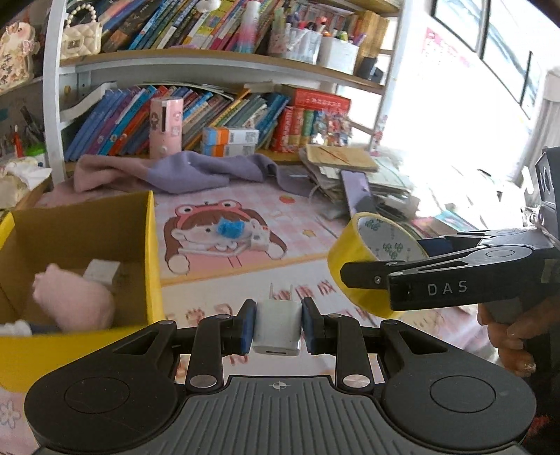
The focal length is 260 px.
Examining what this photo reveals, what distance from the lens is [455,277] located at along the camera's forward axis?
0.332 feet

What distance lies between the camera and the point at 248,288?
0.36 meters

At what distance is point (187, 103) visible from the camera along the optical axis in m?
0.58

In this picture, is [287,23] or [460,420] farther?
[287,23]

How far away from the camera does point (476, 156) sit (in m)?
1.49

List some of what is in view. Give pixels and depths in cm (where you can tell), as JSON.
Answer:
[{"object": "yellow box", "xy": [151, 252]}, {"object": "white plug charger", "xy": [277, 329], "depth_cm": 12.0}]

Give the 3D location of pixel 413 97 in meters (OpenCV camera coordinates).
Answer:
(0.666, -0.726, 1.051)

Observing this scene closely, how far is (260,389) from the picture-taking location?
0.190ft

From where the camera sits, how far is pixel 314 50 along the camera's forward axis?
53.4cm

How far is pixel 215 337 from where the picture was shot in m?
0.08

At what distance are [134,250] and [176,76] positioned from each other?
1.994ft

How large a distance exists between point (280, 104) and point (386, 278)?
692mm

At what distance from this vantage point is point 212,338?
0.268ft

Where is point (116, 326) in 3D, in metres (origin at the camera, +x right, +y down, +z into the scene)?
(-0.198, 0.101, 0.257)

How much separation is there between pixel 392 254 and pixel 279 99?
0.63 meters

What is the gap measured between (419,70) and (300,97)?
794mm

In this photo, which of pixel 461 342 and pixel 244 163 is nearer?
pixel 461 342

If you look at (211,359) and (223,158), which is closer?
(211,359)
